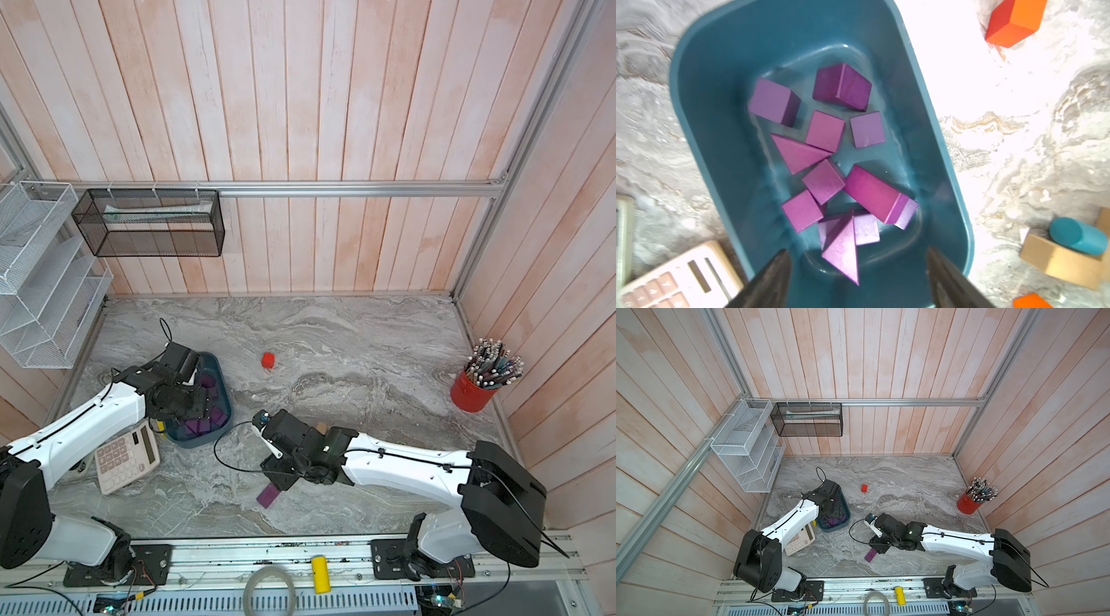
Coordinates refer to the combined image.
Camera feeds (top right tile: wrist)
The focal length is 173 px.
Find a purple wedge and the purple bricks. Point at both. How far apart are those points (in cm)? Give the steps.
Purple wedge: at (843, 253), depth ≈ 14.3 cm
Purple bricks: at (826, 130), depth ≈ 15.2 cm
Difference across the image ≈ 9.8 cm
Depth difference = 15.2 − 14.3 = 0.9 cm
Straight-line distance = √(difference across the image² + depth difference²) = √(9.8² + 0.9²) = 9.8 cm
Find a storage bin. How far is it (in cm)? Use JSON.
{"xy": [704, 112], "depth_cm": 12.8}
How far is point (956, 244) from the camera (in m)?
0.14
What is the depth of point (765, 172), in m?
0.17
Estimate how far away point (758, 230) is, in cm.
14.0
